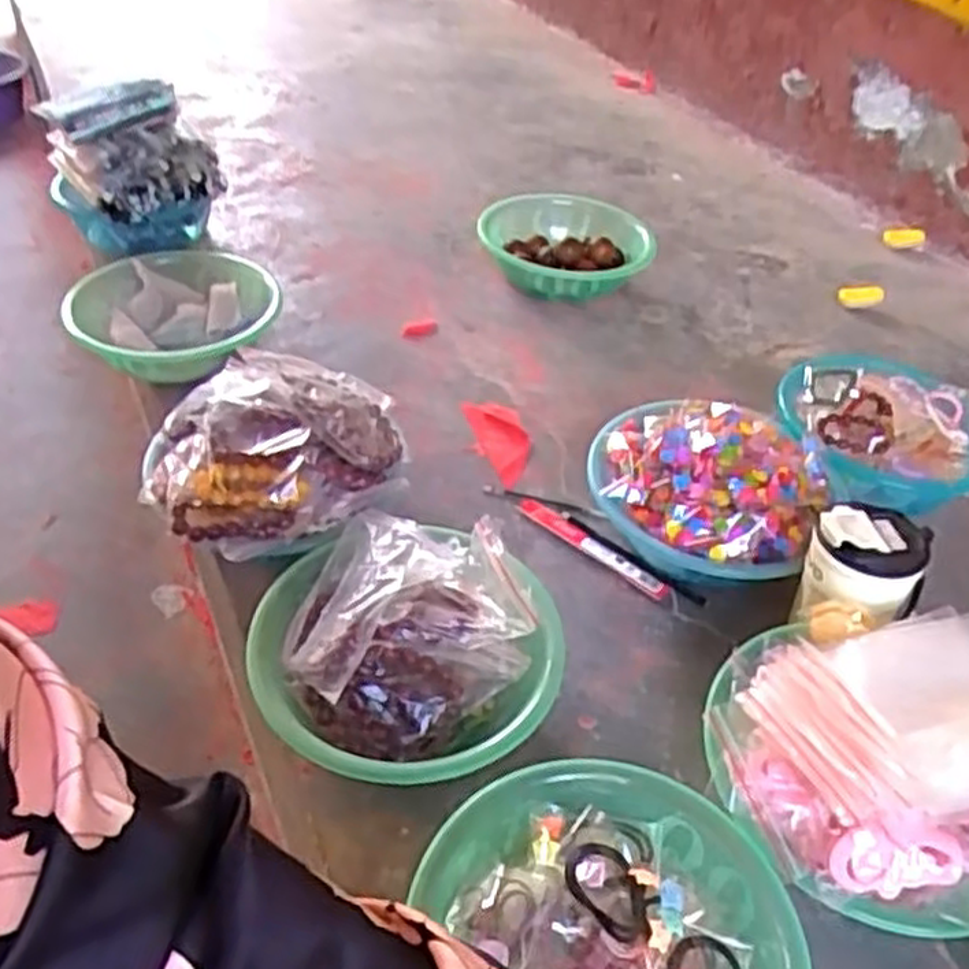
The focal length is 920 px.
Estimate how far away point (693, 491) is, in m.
0.815
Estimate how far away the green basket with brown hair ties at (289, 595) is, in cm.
72.5
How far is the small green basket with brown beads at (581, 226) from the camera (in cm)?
128.0
